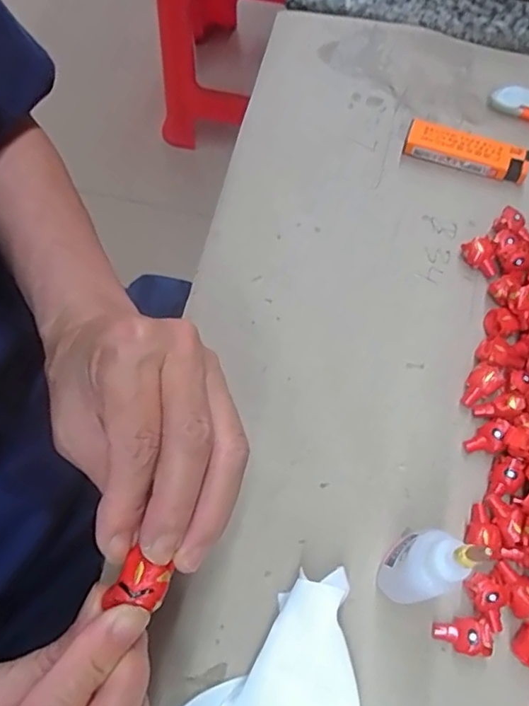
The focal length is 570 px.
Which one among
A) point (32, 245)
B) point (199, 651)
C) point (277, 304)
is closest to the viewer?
point (199, 651)

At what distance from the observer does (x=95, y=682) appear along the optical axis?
0.184m

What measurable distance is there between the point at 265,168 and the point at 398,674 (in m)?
0.295

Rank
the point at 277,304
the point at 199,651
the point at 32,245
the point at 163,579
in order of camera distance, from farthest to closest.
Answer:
the point at 277,304
the point at 32,245
the point at 199,651
the point at 163,579

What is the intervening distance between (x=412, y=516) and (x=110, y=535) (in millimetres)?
154

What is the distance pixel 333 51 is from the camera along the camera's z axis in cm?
40.7

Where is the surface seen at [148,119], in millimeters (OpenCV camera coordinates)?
(-459, -938, 2310)

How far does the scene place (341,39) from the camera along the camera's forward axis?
40.8cm

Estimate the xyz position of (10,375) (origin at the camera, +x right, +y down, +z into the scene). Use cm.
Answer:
(-13.9, 1.3, 32.3)

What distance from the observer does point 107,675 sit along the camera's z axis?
18.7cm

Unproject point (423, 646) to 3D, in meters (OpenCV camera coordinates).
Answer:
(0.075, 0.138, 0.260)

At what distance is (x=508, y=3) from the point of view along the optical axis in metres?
0.415

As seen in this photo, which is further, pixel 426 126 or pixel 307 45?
pixel 307 45

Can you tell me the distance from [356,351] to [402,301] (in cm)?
4.4

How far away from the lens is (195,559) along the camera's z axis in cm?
20.8

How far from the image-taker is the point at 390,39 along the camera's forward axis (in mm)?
406

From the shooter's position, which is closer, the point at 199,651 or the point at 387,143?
the point at 199,651

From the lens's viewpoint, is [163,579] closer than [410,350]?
Yes

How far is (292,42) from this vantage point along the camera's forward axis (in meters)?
0.411

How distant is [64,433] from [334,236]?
0.655 feet

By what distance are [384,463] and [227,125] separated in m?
1.014

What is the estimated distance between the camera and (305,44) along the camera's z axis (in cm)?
41.1

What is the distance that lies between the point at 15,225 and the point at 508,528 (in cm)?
29.4
